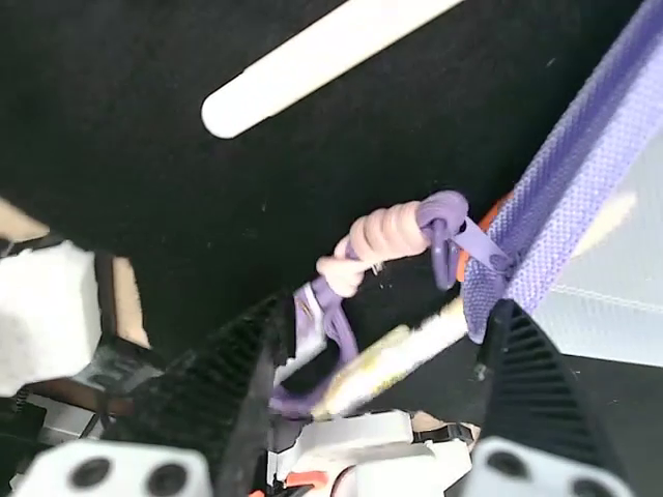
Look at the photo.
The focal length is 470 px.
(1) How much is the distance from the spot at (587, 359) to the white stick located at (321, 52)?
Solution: ~184 millimetres
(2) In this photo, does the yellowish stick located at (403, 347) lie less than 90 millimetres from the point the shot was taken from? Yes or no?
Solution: no
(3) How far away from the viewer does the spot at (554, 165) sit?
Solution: 122 millimetres or so.
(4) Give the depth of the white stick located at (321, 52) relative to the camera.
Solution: The white stick located at (321, 52) sits about 111 millimetres away.
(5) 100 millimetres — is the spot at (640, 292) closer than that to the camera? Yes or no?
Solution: no
